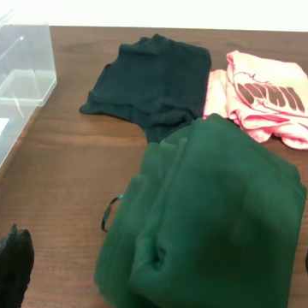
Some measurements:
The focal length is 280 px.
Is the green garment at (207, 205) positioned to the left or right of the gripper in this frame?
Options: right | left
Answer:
right
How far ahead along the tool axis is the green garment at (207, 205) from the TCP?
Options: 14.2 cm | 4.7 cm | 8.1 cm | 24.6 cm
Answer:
8.1 cm
